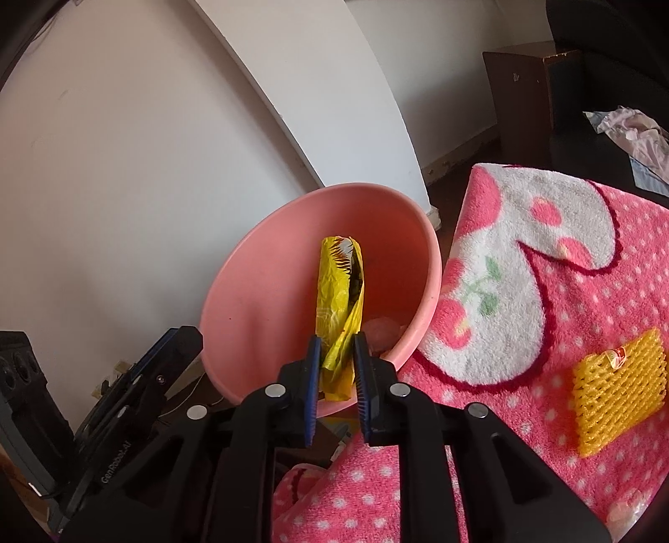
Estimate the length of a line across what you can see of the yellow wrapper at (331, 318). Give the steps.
Physical size ≈ 2.3 cm
Edge pixels: (316, 317), (361, 320)
Size in pixels = √((361 - 316)² + (320 - 317)²) = 45 px
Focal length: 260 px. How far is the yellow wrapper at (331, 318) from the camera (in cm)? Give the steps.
Depth = focal length × physical size / size in pixels = 260 × 2.3 / 45 = 13.3 cm
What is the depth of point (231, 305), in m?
0.26
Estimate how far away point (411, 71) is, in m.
0.69
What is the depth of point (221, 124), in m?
0.51
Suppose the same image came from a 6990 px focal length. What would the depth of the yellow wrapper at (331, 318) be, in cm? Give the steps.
Depth = focal length × physical size / size in pixels = 6990 × 2.3 / 45 = 357.3 cm
